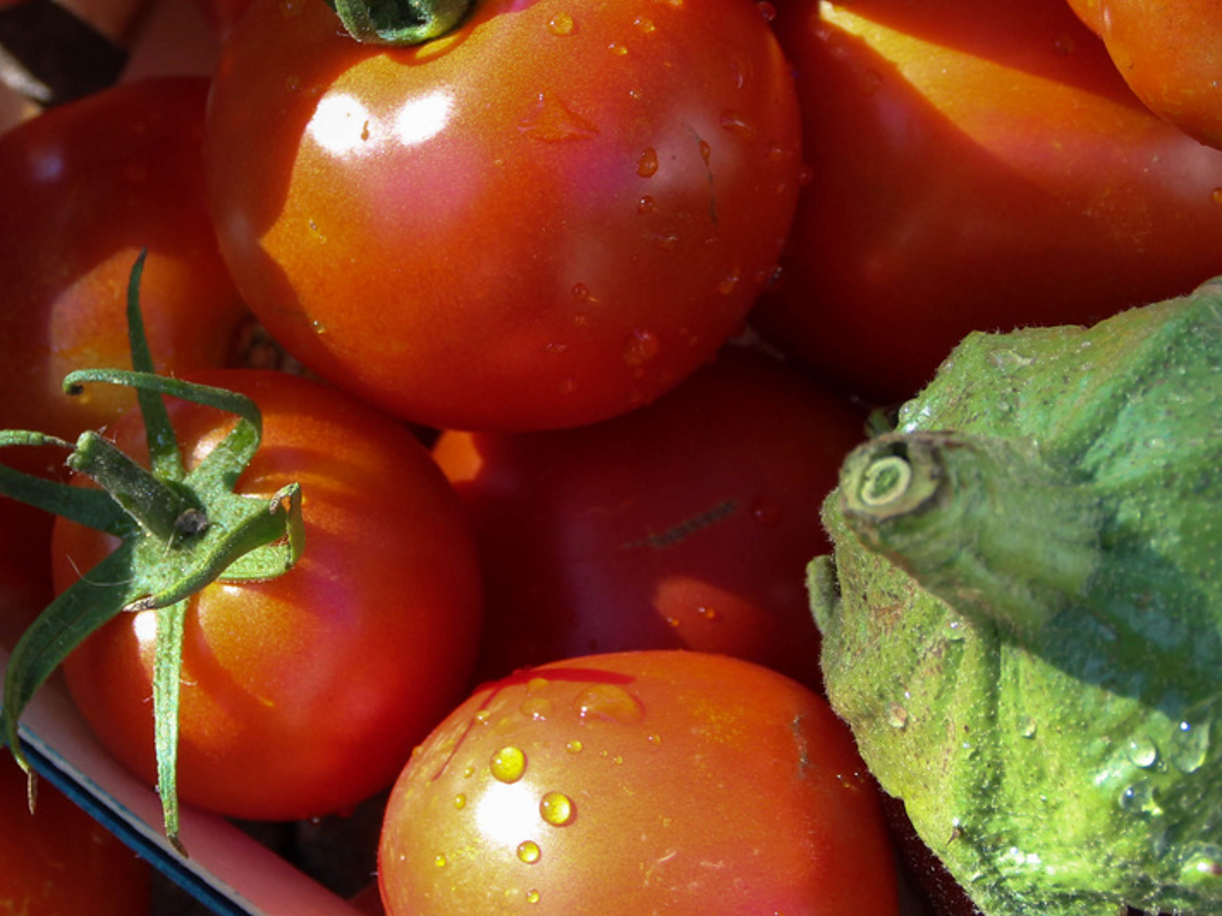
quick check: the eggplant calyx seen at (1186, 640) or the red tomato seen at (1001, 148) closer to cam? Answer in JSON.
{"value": "eggplant calyx"}
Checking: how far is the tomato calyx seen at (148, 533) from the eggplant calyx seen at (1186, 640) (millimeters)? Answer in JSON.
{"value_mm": 101}
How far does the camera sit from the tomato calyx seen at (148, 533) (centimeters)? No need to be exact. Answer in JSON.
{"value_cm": 25}
